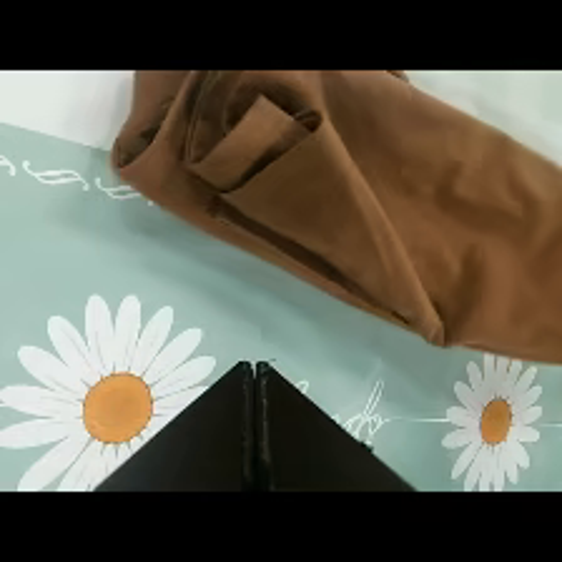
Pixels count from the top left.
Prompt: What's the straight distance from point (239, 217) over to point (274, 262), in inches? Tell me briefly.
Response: As the crow flies, point (239, 217) to point (274, 262) is 1.4 in.

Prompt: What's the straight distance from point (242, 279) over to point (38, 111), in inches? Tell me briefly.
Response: As the crow flies, point (242, 279) to point (38, 111) is 5.5 in.

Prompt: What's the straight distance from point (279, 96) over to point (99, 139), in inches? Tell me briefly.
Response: As the crow flies, point (279, 96) to point (99, 139) is 4.2 in.

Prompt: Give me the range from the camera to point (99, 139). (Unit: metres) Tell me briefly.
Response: Measured from the camera, point (99, 139) is 0.303 m away.

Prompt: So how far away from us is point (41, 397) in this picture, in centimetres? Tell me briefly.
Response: From the lens, point (41, 397) is about 29.5 cm away.

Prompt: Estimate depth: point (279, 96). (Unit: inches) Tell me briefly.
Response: The estimated depth of point (279, 96) from the camera is 13.6 in.

